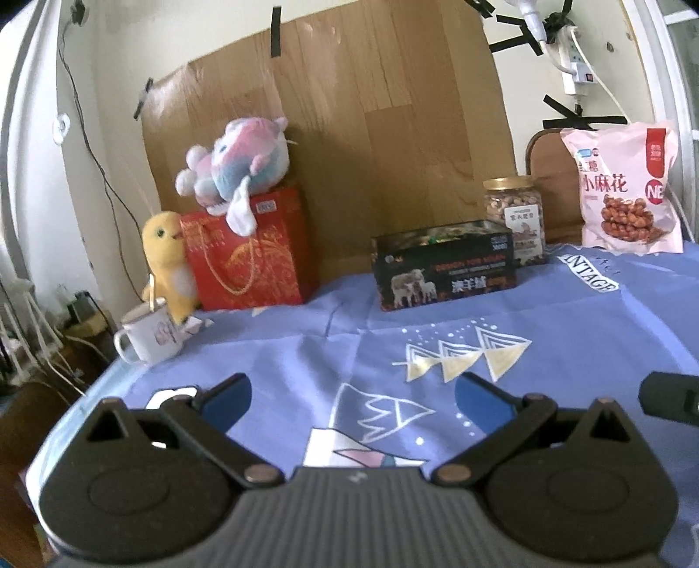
Operator: Given 30 centimetres, is the point at (607, 218) nearer the camera than that?
Robot: no
Operator: Please tell me the depth of the point at (526, 354) as seen from the camera.
Robot: The estimated depth of the point at (526, 354) from the camera is 28.9 centimetres.
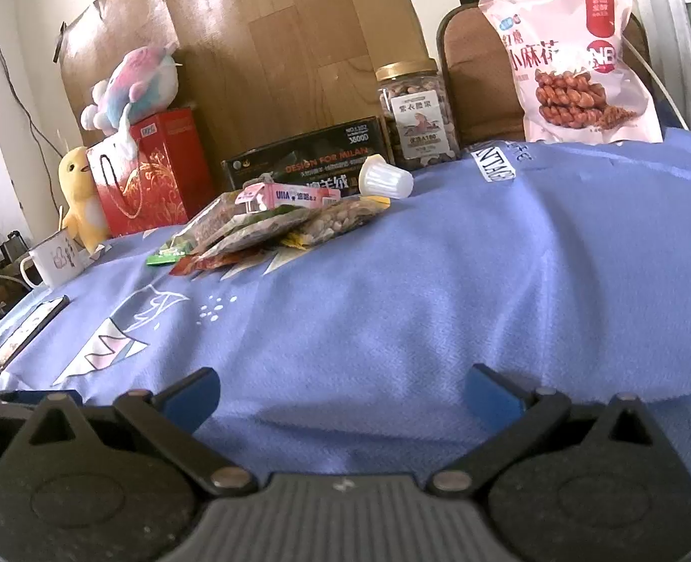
Operator: Given 11 centimetres, is the point at (632, 267) nearer the camera than that?
Robot: no
Operator: Please tell me the depth of the point at (172, 45) as seen from the camera.
Robot: The estimated depth of the point at (172, 45) from the camera is 50.7 centimetres.
